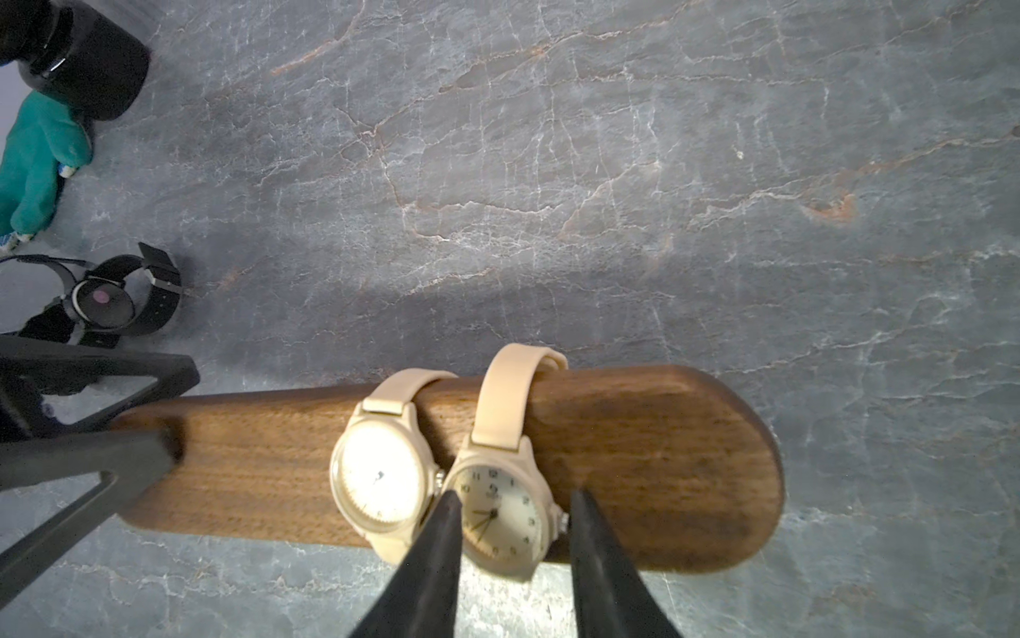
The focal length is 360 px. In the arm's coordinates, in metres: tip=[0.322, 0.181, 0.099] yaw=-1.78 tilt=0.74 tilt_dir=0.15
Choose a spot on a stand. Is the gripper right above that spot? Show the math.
Stand: at (662, 442)
Where the gripper would land: (514, 514)
Gap right in the picture ≈ 0.038 m
Gap up in the picture ≈ 0.018 m
Picture right, in the arm's axes = (cos(yaw), sin(yaw)) = (cos(-1.78), sin(-1.78)) = (-0.208, -0.978)
Picture up, in the arm's axes = (-sin(yaw), cos(yaw)) = (0.978, -0.208)
Move = gap right × picture right + gap up × picture up = 0.038 × (-0.208, -0.978) + 0.018 × (0.978, -0.208) = (0.010, -0.041) m
Goal = tip + move = (0.322, 0.181) + (0.010, -0.041) = (0.332, 0.140) m
Distance to move = √(0.010² + (-0.041)²) = 0.042 m
Lined up (within 0.02 m)? 0.042 ≥ 0.02, so no
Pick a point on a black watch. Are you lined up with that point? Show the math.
Black watch: at (105, 300)
Where the gripper would land: (514, 514)
Gap right in the picture ≈ -0.351 m
Gap up in the picture ≈ 0.094 m
Picture right, in the arm's axes = (cos(yaw), sin(yaw)) = (cos(-1.78), sin(-1.78)) = (-0.208, -0.978)
Picture up, in the arm's axes = (-sin(yaw), cos(yaw)) = (0.978, -0.208)
Move = gap right × picture right + gap up × picture up = -0.351 × (-0.208, -0.978) + 0.094 × (0.978, -0.208) = (0.165, 0.324) m
Goal = tip + move = (0.322, 0.181) + (0.165, 0.324) = (0.487, 0.505) m
Distance to move = √(0.165² + 0.324²) = 0.364 m
Lined up (within 0.02 m)? 0.364 ≥ 0.02, so no
